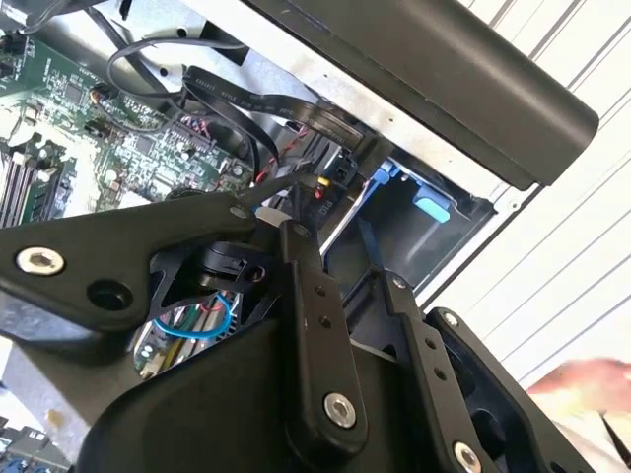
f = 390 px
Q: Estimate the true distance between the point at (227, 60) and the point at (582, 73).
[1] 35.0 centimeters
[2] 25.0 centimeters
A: [2] 25.0 centimeters
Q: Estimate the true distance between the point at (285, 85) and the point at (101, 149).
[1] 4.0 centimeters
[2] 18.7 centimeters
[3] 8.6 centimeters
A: [2] 18.7 centimeters
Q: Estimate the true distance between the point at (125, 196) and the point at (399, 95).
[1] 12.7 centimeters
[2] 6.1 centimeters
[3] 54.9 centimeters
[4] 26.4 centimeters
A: [4] 26.4 centimeters
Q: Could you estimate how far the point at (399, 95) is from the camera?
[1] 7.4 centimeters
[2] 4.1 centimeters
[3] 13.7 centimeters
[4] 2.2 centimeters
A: [3] 13.7 centimeters
